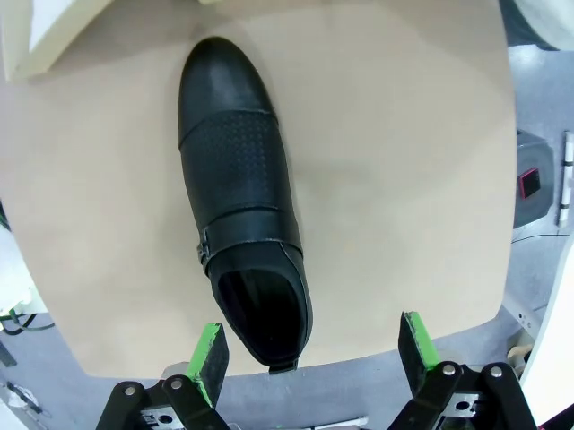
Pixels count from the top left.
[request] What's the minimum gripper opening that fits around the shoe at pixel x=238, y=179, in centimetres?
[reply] 7.7 centimetres wide.
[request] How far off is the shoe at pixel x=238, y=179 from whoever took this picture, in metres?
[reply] It's about 0.221 metres away.
